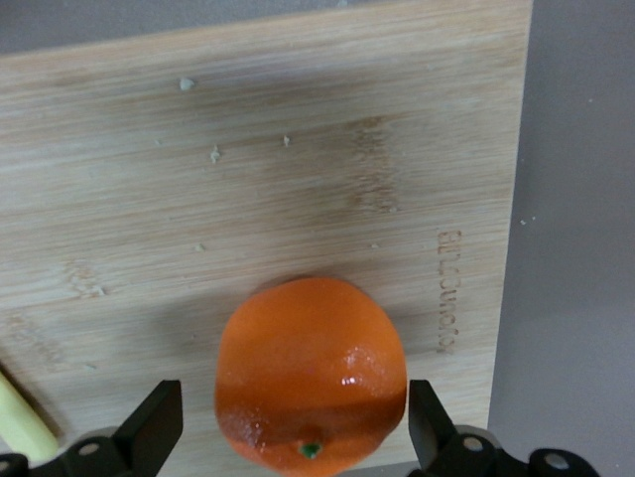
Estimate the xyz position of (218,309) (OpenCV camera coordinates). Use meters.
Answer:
(-0.044, 0.029, 0.167)

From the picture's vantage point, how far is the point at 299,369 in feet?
0.394

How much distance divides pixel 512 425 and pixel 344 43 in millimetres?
243

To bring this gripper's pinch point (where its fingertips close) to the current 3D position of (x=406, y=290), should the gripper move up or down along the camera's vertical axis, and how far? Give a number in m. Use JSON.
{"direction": "up", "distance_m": 0.041}

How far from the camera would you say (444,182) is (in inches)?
5.78

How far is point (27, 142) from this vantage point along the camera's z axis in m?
0.131

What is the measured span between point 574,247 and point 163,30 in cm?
19.7

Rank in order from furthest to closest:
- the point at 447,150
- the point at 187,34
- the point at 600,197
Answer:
1. the point at 600,197
2. the point at 447,150
3. the point at 187,34

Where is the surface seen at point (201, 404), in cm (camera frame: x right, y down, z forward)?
(-6.0, 8.2, 19.5)

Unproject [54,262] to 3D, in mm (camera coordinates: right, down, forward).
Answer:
(-106, 8, 152)

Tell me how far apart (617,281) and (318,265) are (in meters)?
0.156

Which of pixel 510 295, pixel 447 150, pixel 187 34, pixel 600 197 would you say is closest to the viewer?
pixel 187 34

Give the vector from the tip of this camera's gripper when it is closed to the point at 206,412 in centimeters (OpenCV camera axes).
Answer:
(-4.8, 2.6, 3.3)

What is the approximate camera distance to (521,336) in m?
0.206

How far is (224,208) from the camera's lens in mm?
146

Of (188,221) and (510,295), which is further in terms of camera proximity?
(510,295)

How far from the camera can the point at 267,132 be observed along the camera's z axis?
0.440ft

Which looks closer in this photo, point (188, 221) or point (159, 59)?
point (159, 59)

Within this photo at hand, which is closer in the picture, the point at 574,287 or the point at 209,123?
the point at 209,123

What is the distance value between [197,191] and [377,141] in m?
0.068

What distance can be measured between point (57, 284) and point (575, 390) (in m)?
0.281

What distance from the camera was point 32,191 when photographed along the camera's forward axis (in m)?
0.138

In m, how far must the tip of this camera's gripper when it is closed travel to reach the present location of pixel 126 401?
0.092

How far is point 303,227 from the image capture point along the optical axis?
15.2 cm

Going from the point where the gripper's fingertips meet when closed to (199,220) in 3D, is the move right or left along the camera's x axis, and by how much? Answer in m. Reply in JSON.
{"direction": "left", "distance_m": 0.036}

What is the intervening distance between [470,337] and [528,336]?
0.045 metres

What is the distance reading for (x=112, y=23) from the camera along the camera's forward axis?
0.417ft
